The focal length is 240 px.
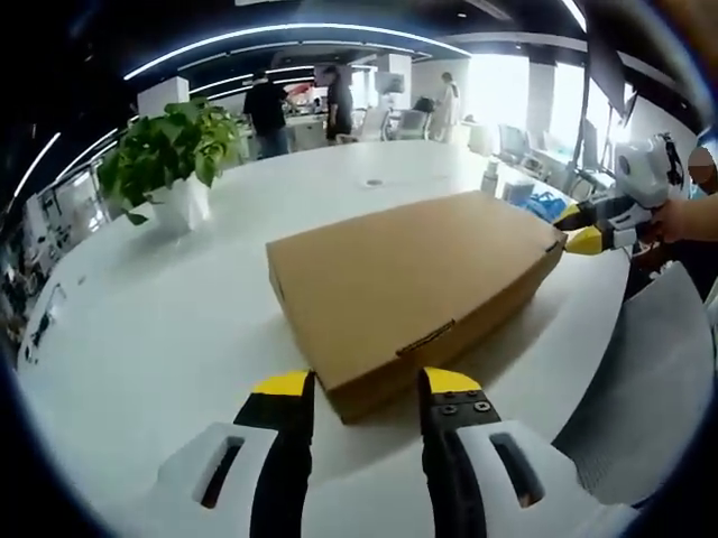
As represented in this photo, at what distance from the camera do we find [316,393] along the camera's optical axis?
0.608ft

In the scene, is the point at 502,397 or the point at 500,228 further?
the point at 500,228

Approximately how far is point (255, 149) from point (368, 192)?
2828mm

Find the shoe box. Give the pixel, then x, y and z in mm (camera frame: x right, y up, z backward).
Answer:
[410, 286], at (28, -13, -152)

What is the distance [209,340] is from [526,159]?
3.35m

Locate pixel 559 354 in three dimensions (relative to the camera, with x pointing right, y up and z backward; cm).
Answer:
(22.3, -10.2, -19.4)

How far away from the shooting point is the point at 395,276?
161 mm

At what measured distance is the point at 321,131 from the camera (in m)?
2.68

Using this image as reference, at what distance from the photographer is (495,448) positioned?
4.6 cm

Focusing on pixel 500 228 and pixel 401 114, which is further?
pixel 401 114

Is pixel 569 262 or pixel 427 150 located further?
pixel 427 150

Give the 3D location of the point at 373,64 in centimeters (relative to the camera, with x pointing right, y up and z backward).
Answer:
(13.6, 506.8, -431.6)

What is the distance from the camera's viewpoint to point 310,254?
187 millimetres

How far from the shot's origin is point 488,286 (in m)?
0.15

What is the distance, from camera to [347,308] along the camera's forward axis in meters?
0.14

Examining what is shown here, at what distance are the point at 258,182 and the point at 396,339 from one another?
70.0 centimetres

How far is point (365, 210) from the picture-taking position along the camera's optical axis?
459mm

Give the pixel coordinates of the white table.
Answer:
(168, 336)

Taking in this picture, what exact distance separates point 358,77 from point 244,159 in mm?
3538
